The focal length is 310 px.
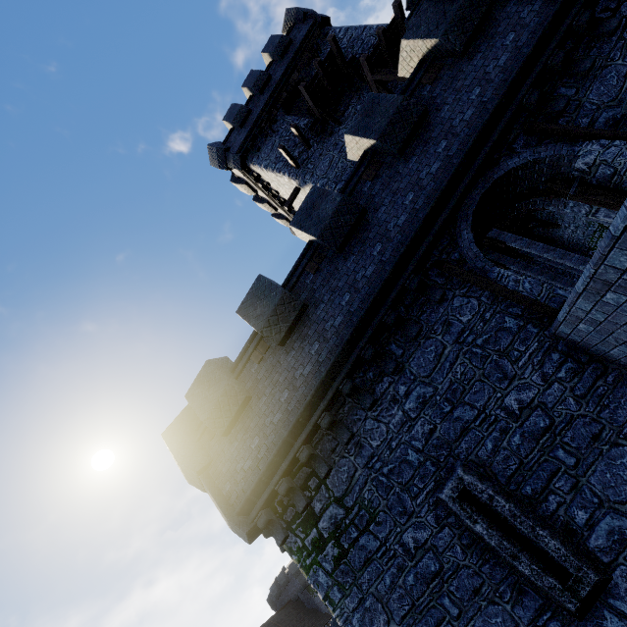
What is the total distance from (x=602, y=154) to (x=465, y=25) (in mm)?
4869

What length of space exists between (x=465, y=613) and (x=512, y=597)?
0.92 metres

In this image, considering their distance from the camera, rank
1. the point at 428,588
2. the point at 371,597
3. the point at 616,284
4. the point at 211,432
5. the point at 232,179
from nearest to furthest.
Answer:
the point at 616,284
the point at 428,588
the point at 371,597
the point at 211,432
the point at 232,179

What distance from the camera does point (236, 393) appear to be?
8.64m

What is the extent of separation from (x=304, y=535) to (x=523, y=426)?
552cm

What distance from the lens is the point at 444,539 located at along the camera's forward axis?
20.2ft

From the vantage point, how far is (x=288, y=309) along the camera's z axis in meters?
8.49

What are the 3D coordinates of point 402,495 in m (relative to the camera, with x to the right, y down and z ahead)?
(1.91, 3.90, 6.72)

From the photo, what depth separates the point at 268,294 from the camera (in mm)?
8784

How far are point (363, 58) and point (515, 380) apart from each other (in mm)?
14887

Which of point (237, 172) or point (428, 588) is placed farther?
point (237, 172)

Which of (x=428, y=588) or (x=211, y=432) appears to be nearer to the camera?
(x=428, y=588)

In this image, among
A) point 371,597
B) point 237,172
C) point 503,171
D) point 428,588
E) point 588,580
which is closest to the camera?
point 588,580

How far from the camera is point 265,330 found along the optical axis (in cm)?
859

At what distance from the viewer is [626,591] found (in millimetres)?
4841

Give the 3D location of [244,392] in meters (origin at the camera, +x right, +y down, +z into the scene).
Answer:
(-1.90, 2.20, 8.68)

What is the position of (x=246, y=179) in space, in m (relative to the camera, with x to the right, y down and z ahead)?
(-4.68, -9.39, 21.99)

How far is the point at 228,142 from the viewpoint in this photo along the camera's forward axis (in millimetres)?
20984

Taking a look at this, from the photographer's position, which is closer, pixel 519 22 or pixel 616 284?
pixel 616 284

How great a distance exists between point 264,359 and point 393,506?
476cm

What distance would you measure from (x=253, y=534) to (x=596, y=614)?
22.5 feet

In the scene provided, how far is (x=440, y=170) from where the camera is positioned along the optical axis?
25.3ft

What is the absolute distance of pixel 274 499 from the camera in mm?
8186
